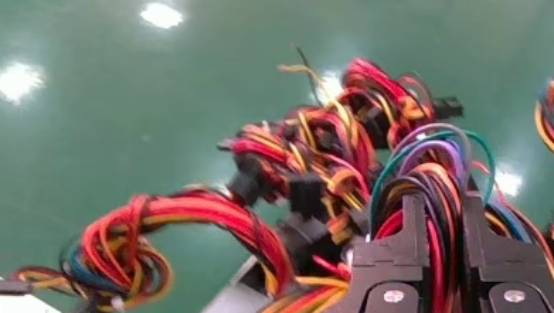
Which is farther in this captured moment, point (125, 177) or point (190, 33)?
point (190, 33)

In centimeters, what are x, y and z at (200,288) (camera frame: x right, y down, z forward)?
(-17.4, 31.3, 150.1)

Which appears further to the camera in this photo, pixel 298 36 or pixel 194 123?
pixel 298 36

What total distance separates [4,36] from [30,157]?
0.564 m

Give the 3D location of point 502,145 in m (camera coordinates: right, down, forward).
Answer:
(0.785, -0.044, 2.073)

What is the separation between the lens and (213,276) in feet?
5.007

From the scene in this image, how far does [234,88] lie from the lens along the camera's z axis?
2.113 m

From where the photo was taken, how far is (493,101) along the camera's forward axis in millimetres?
2275

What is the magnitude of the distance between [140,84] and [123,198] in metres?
0.496

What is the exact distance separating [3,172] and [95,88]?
413mm

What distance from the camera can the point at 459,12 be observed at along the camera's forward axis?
9.102 feet

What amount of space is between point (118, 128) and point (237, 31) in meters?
0.681

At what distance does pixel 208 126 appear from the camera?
6.392 ft

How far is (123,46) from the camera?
7.192 ft

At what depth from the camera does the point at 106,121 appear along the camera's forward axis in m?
1.910

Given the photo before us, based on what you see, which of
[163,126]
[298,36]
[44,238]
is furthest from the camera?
[298,36]

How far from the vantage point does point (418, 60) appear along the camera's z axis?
7.895ft

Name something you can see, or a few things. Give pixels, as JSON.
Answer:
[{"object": "wires", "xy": [437, 164]}]
